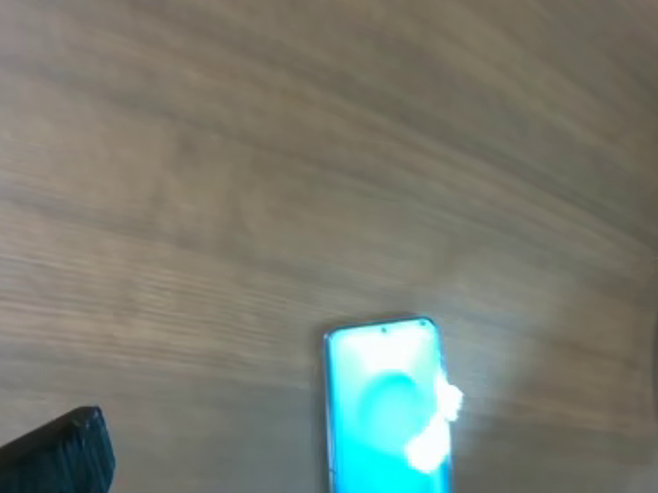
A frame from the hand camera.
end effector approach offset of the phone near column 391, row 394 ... 167 mm
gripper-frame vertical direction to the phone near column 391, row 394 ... down
